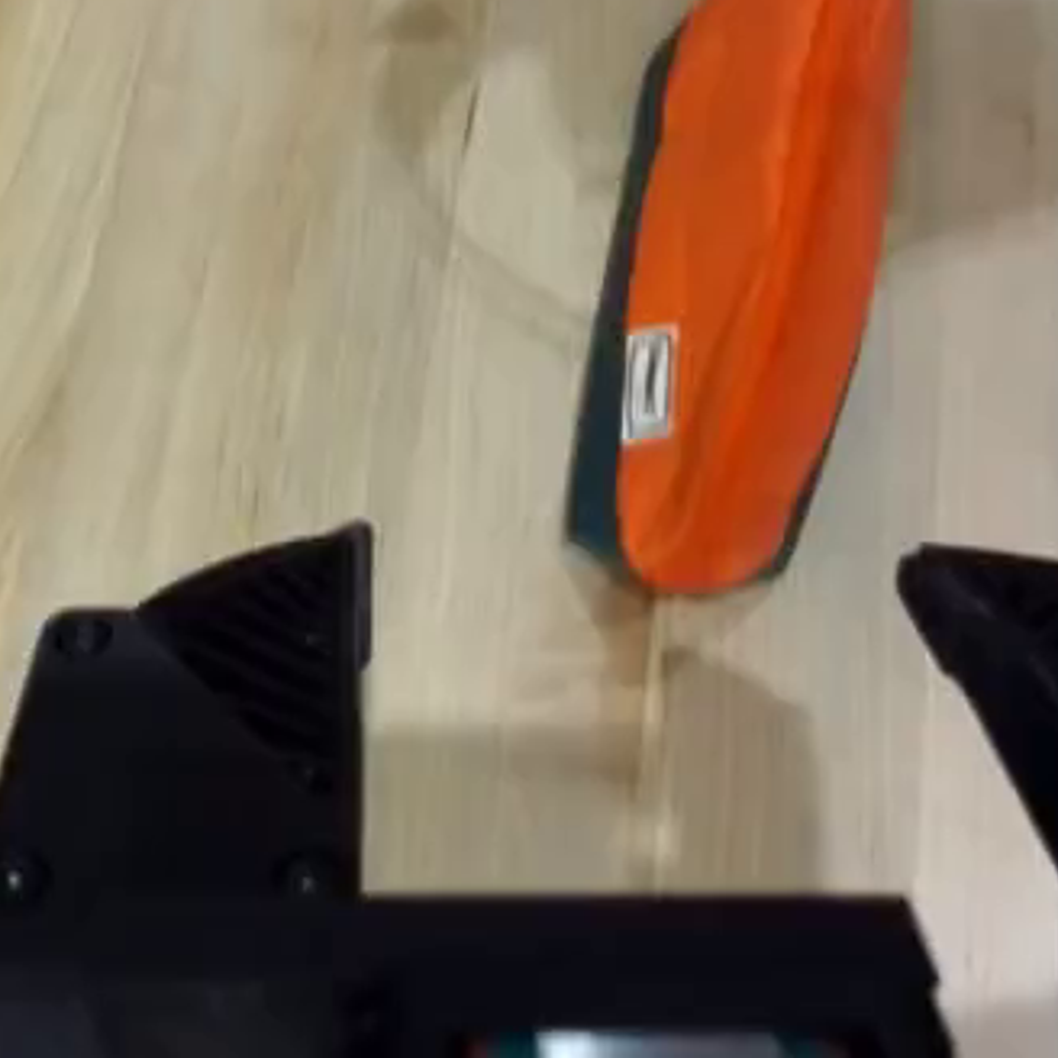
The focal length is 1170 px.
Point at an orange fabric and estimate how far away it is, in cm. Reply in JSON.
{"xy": [759, 230], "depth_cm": 35.8}
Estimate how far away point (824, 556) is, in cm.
40.9
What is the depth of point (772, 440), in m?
0.36
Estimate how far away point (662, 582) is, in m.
0.38
